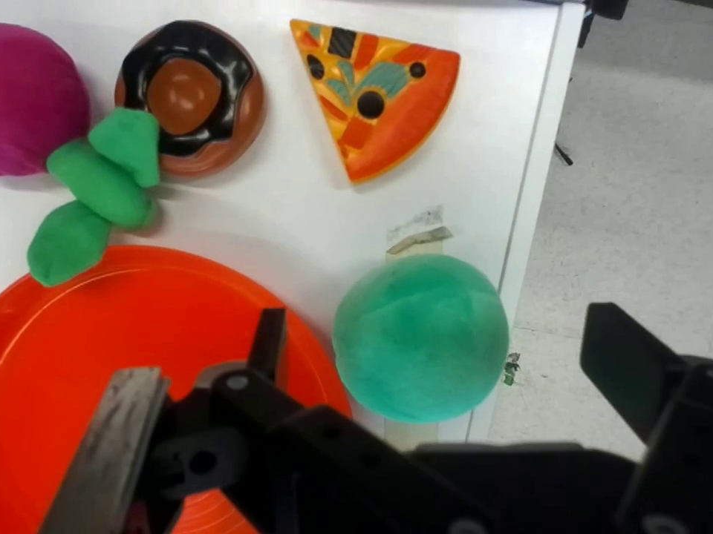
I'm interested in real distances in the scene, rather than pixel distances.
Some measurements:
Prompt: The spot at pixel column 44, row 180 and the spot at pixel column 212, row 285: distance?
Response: About 8.9 centimetres, straight-line.

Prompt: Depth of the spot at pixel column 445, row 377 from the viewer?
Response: I'd estimate 19.1 centimetres.

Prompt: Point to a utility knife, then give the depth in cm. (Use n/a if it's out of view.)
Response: n/a

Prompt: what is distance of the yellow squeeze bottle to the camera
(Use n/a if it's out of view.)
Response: n/a

